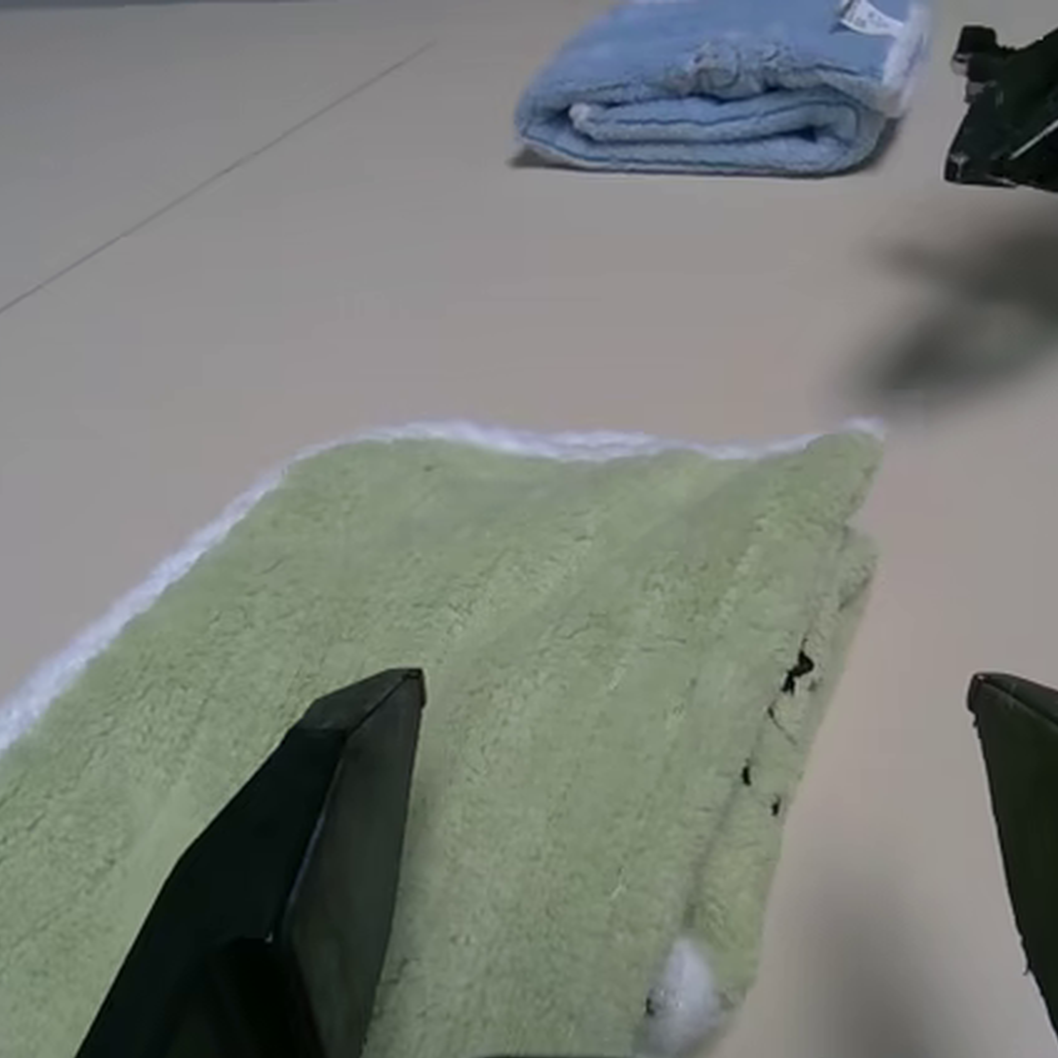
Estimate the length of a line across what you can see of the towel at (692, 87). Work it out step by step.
Actual span ≈ 16.5 cm
Edges: (530, 87), (909, 87)
Span in the image = 909 - 530 = 379 px
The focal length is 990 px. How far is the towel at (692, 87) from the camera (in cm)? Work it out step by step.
Distance from the camera = focal length · actual span / span in the image = 990 · 16.5 / 379 = 43.1 cm
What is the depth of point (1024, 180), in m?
0.25
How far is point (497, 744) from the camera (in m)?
0.18
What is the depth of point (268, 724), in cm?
19.8
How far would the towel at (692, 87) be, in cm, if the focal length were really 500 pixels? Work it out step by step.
Distance from the camera = focal length · actual span / span in the image = 500 · 16.5 / 379 = 21.8 cm
